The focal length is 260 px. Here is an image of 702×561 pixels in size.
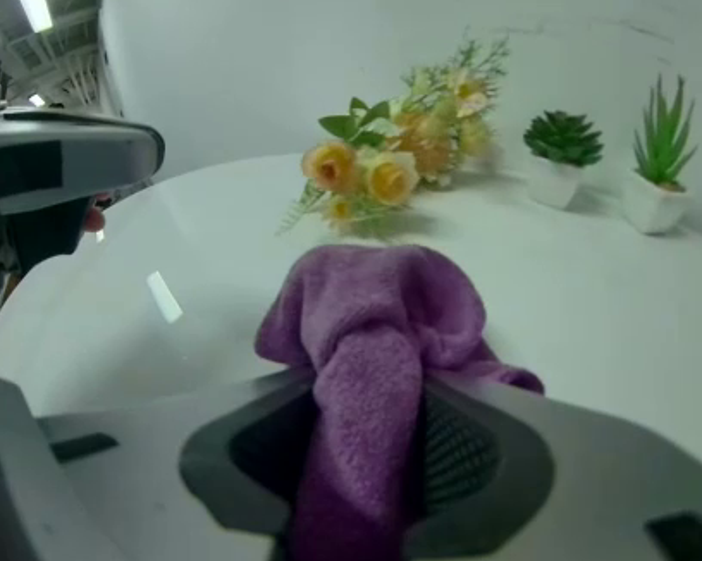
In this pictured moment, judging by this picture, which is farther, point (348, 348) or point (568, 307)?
point (568, 307)

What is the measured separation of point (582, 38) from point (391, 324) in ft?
1.031

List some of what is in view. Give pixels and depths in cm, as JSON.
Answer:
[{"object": "cloth", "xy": [369, 377], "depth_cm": 8.4}]

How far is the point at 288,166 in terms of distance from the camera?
1.285ft

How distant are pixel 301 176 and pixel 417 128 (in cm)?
18.8

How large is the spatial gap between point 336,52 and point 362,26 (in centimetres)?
6.3

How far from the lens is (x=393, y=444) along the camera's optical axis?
75 millimetres

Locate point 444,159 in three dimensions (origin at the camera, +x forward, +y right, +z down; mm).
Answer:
(233, 95, -121)

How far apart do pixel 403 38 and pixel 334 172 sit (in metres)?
0.240

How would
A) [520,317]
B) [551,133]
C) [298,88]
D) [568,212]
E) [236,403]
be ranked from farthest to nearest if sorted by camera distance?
[298,88] > [568,212] > [551,133] > [520,317] > [236,403]

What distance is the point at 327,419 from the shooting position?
0.266 feet

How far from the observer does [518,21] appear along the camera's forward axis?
0.150 meters

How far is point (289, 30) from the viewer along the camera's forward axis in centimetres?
32.3

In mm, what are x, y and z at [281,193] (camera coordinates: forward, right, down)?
(311, -89, -107)

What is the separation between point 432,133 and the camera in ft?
0.696

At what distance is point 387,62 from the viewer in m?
0.270

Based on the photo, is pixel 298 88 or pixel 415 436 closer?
pixel 415 436

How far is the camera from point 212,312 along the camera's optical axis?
0.183m
